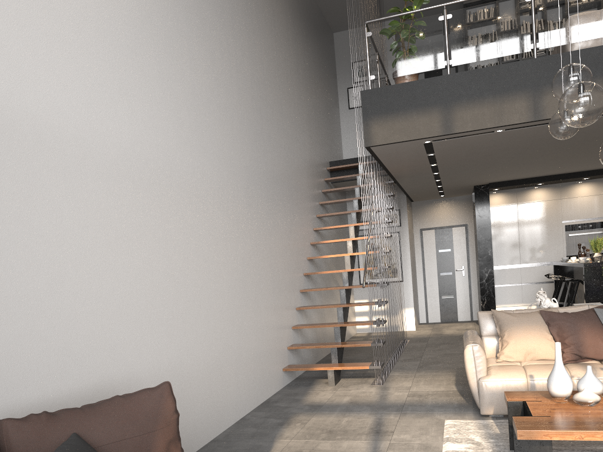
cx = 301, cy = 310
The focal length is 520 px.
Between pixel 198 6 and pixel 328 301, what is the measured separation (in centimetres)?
486

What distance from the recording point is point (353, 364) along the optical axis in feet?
19.8

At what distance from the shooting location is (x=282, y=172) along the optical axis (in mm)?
6590

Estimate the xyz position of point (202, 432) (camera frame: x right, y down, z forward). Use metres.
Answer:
(-0.81, 1.01, 4.23)

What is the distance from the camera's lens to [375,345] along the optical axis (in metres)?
6.04

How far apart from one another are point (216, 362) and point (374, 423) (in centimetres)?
148

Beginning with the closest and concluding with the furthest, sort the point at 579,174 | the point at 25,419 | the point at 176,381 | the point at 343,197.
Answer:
the point at 25,419 → the point at 176,381 → the point at 579,174 → the point at 343,197

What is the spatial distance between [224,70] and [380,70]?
5.59 feet

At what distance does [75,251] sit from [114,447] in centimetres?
131

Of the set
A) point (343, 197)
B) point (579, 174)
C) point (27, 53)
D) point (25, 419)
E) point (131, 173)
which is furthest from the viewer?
point (343, 197)

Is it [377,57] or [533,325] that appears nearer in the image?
[533,325]

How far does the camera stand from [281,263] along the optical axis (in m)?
6.34

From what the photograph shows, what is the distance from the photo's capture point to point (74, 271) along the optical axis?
293cm

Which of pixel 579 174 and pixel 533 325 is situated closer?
pixel 533 325

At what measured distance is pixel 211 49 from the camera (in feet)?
15.8

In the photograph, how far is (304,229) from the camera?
7403 millimetres

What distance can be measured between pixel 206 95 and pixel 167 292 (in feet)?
6.51

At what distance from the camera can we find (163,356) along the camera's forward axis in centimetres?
374

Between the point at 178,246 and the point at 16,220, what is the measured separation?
155cm

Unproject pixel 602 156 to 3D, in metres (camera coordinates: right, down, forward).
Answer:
(1.92, -0.97, 3.28)

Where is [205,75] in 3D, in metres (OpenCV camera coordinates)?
(-0.87, -2.13, 4.67)

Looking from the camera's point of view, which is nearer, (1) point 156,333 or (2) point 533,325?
(1) point 156,333

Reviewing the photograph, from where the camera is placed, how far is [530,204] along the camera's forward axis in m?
9.50
